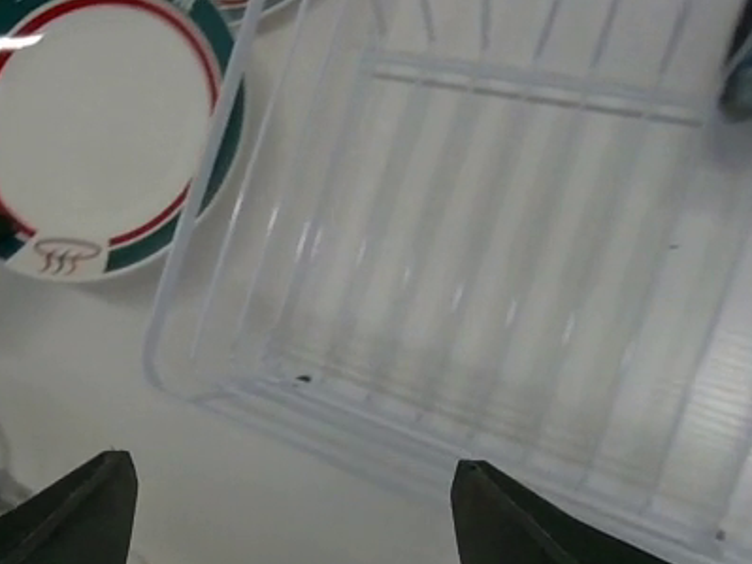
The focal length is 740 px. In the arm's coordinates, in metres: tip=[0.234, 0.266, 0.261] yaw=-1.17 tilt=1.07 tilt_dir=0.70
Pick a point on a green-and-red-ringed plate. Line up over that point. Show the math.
Green-and-red-ringed plate: at (81, 83)
Going straight down, the gripper lands at: (548, 470)
Error right in the picture: about -0.248 m
Error up in the picture: about 0.240 m
Picture right, in the arm's axes = (cos(yaw), sin(yaw)) = (cos(-1.17), sin(-1.17)) = (0.390, -0.921)
Picture up, in the arm's axes = (-sin(yaw), cos(yaw)) = (0.921, 0.390)
Move = error right * picture right + error up * picture up = -0.248 * (0.390, -0.921) + 0.240 * (0.921, 0.390) = (0.124, 0.322) m
New position = tip + move = (0.234, 0.266) + (0.124, 0.322) = (0.358, 0.588) m
Length of the move = sqrt(0.124^2 + 0.322^2) = 0.345 m
Lined up already (within 0.02 m)? 0.345 >= 0.02, so no
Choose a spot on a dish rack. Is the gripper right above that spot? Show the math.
Dish rack: at (500, 244)
Going straight down, the gripper lands at: (548, 470)
Error right in the picture: about -0.018 m
Error up in the picture: about 0.124 m
Picture right, in the arm's axes = (cos(yaw), sin(yaw)) = (cos(-1.17), sin(-1.17)) = (0.390, -0.921)
Picture up, in the arm's axes = (-sin(yaw), cos(yaw)) = (0.921, 0.390)
Move = error right * picture right + error up * picture up = -0.018 * (0.390, -0.921) + 0.124 * (0.921, 0.390) = (0.107, 0.065) m
New position = tip + move = (0.234, 0.266) + (0.107, 0.065) = (0.341, 0.331) m
Length of the move = sqrt(0.107^2 + 0.065^2) = 0.125 m
Lined up (within 0.02 m)? 0.125 >= 0.02, so no
